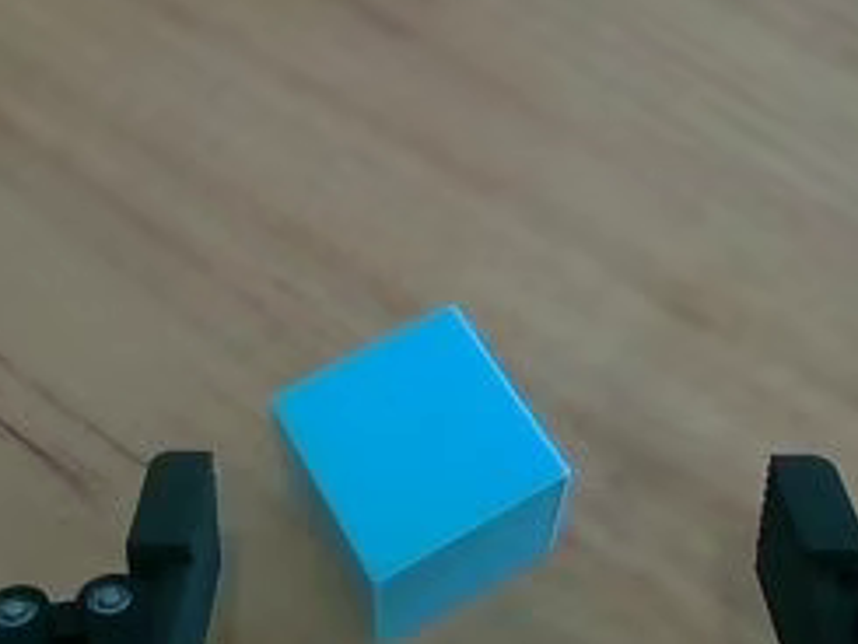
[INFO] width of the loose blue block in scene: 3 centimeters
